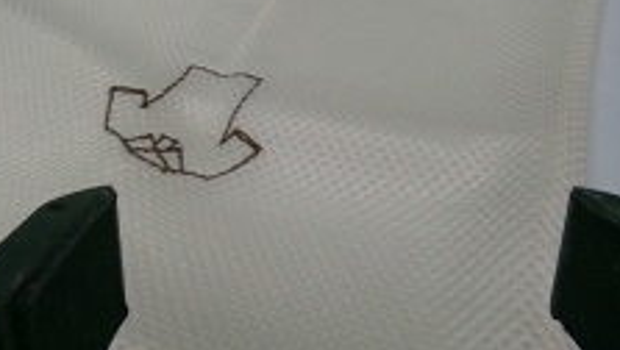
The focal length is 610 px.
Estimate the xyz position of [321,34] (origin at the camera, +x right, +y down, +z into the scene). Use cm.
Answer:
(0.5, -6.4, 27.7)

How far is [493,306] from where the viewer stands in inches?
7.16

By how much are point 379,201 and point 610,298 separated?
0.409 ft

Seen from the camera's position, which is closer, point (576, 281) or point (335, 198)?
point (576, 281)

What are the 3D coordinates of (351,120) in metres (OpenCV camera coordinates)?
(0.016, -0.021, 0.239)

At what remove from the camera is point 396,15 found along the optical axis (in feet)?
0.953

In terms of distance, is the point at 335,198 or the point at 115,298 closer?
the point at 115,298

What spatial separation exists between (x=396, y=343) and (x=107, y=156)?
0.123 metres

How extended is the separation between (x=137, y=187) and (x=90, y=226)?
0.131 metres

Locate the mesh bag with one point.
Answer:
[296,187]

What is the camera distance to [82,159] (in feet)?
0.716

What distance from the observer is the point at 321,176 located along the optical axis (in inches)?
8.56

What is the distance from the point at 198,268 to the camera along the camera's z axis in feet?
0.618

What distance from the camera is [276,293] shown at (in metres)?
0.183

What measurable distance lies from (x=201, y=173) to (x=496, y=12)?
6.56 inches

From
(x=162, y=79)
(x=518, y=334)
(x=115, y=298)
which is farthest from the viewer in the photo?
(x=162, y=79)

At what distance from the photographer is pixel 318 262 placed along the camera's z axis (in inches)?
7.55

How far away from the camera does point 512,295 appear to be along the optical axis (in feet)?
0.607
